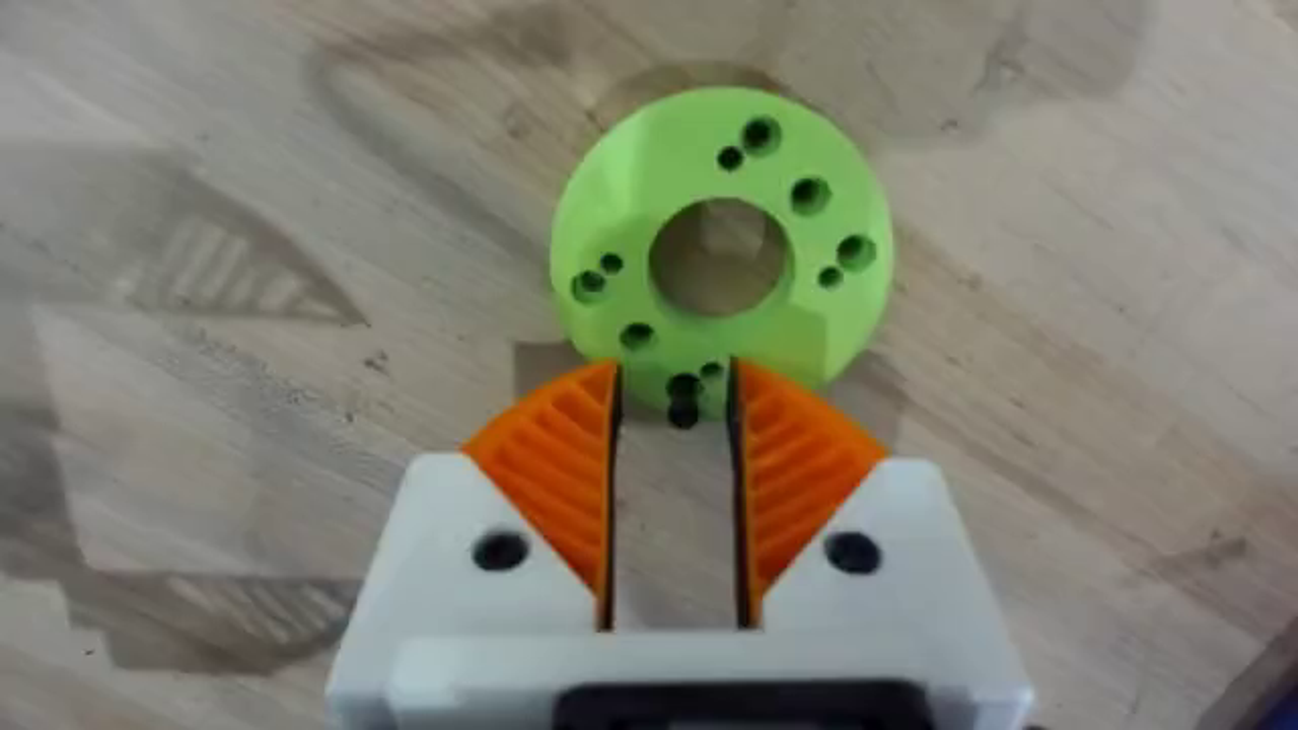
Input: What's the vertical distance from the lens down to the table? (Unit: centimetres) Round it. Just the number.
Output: 20
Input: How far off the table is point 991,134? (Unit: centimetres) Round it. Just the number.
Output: 0
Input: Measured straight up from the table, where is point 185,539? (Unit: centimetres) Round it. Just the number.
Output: 0
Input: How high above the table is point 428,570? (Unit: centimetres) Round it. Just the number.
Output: 12
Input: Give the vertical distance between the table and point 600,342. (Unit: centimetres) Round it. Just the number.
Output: 2
